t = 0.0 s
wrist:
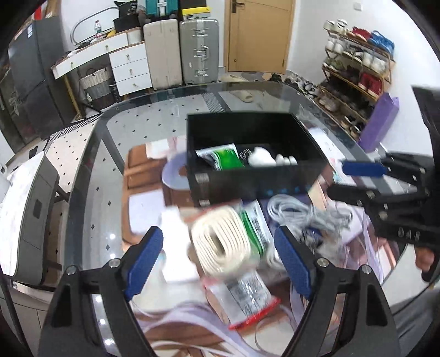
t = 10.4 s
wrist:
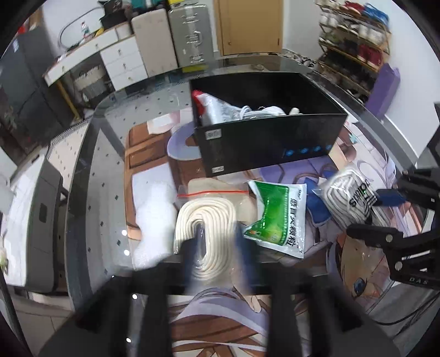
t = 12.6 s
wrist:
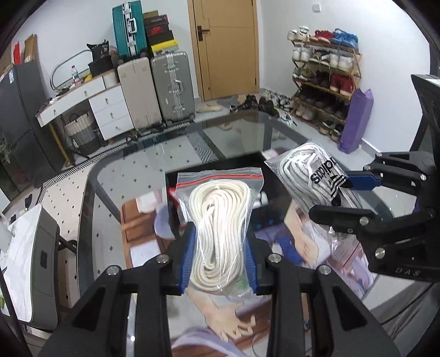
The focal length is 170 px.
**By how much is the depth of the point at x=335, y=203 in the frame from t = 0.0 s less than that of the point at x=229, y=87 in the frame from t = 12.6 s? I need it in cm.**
183 cm

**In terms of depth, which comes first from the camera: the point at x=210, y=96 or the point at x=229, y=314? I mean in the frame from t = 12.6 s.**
The point at x=229, y=314

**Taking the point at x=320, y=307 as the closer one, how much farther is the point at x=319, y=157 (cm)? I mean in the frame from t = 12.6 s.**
8 cm

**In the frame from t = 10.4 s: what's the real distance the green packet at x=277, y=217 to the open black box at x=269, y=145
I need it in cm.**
7 cm

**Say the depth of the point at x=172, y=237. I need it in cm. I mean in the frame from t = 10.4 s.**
14 cm

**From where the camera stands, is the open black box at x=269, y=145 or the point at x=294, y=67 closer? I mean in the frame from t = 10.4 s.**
The open black box at x=269, y=145

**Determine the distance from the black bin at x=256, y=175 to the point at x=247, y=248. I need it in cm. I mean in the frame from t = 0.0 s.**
8 cm

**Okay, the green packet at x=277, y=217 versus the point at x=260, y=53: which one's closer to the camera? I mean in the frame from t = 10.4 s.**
The green packet at x=277, y=217

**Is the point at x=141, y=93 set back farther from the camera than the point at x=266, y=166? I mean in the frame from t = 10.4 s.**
Yep

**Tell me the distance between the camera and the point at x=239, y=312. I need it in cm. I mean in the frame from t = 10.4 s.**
12 cm

